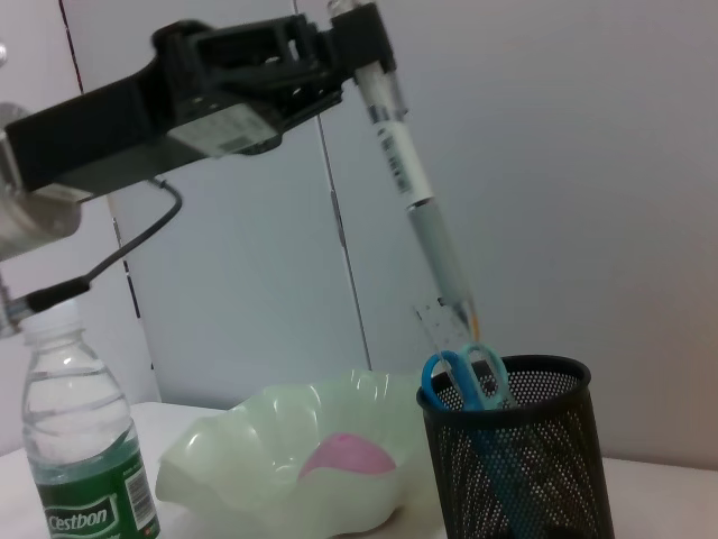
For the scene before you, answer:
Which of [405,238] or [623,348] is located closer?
[623,348]

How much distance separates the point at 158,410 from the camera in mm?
810

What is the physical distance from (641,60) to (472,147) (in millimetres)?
123

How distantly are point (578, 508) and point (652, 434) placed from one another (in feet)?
0.524

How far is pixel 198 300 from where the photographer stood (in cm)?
77.2

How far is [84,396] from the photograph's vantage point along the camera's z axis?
0.388m

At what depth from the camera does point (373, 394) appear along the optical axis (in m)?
0.559

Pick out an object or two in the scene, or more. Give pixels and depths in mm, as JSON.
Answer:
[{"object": "pen holder", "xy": [518, 450], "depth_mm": 295}, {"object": "scissors", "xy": [471, 376], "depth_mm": 343}]

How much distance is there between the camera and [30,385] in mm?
390

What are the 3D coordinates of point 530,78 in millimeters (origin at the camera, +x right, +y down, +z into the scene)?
(103, -122, 432)

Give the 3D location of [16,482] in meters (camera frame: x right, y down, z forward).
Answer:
(-0.335, 0.202, 0.655)

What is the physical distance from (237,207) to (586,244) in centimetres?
36.4

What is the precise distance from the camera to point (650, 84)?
0.386 metres

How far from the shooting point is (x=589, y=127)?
16.33 inches

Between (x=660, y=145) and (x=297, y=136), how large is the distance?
0.305 metres

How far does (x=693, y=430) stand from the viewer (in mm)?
418

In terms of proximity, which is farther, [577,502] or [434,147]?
[434,147]

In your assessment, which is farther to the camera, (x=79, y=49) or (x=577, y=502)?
(x=79, y=49)
